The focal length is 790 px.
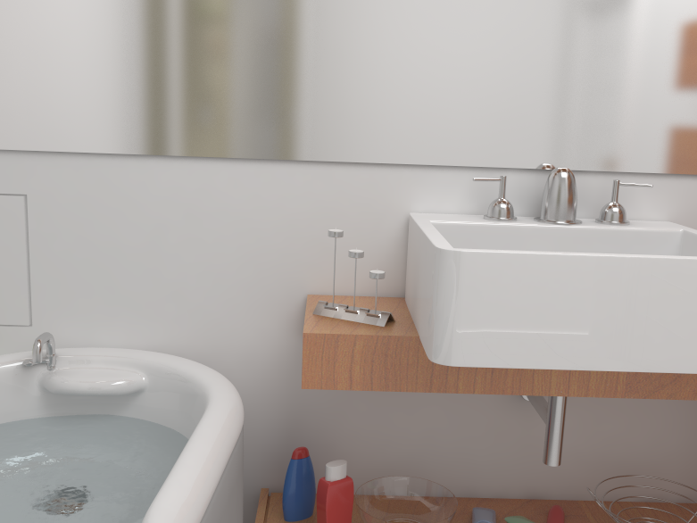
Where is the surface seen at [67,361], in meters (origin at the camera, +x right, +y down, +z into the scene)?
(-0.67, 0.24, 1.89)

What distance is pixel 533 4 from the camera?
1.87 m

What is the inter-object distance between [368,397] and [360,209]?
0.49 m

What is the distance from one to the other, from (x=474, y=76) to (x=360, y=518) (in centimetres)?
108

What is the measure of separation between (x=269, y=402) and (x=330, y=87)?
0.81m

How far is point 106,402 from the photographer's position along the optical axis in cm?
189

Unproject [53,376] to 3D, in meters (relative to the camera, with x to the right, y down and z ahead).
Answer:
(-0.69, 0.27, 1.84)

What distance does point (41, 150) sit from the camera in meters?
1.90

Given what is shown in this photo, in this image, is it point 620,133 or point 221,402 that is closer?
point 221,402

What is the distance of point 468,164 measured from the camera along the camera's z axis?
1.93m

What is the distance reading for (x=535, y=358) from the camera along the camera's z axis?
1.46 meters

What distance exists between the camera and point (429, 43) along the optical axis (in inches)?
73.9

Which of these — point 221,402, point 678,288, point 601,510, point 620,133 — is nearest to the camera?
point 678,288

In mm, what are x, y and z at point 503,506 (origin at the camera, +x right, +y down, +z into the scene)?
(404, 638, 2057)

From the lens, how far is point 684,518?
2.03 m

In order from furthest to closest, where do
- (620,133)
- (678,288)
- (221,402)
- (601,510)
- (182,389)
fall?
(601,510), (620,133), (182,389), (221,402), (678,288)

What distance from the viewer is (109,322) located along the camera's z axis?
199 cm

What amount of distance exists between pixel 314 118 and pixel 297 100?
0.06 m

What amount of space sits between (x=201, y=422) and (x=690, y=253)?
1145 millimetres

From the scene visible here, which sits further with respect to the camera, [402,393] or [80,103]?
[402,393]

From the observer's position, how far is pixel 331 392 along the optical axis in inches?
80.3

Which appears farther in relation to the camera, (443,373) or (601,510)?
(601,510)

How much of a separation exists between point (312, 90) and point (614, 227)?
30.6 inches
